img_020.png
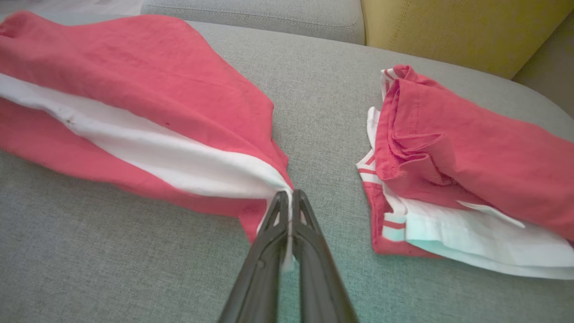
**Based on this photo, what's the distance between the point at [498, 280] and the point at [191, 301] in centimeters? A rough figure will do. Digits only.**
20

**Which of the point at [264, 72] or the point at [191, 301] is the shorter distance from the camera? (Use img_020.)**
point at [191, 301]

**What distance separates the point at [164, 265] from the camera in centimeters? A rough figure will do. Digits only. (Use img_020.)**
14

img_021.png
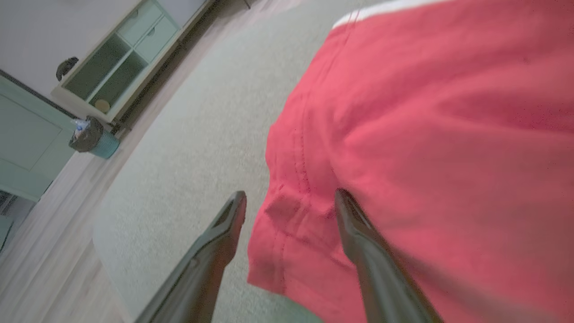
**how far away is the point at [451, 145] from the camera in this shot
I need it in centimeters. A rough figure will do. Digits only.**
7

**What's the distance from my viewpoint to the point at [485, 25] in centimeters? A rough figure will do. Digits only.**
8

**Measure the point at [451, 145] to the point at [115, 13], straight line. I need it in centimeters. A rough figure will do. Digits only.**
254

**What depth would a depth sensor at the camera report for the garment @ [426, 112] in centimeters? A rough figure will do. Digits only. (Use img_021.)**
8

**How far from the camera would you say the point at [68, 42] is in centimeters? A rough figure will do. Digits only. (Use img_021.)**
150

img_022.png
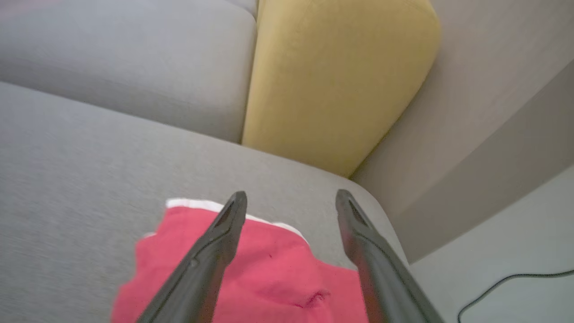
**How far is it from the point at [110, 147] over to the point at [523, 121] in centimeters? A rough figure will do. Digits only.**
58

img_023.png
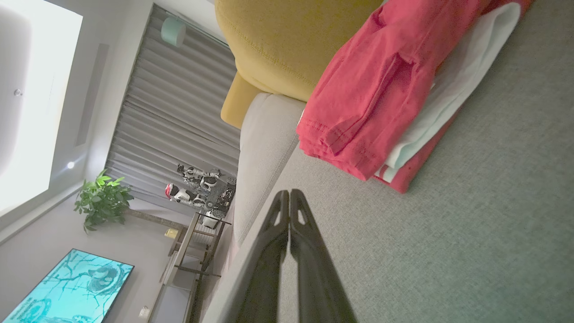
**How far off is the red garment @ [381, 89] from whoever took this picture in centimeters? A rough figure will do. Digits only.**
16

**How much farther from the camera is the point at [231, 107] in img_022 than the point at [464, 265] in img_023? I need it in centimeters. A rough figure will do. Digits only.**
42

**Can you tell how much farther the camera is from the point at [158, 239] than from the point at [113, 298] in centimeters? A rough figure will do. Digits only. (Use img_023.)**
105

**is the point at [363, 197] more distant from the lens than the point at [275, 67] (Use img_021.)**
no

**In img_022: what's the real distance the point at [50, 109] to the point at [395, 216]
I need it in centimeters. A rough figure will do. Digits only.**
61

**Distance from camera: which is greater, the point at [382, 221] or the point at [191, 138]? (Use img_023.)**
point at [191, 138]

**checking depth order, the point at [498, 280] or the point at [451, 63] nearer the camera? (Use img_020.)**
point at [498, 280]

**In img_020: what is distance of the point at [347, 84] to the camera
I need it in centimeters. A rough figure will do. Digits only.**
25

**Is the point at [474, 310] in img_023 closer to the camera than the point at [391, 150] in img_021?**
no

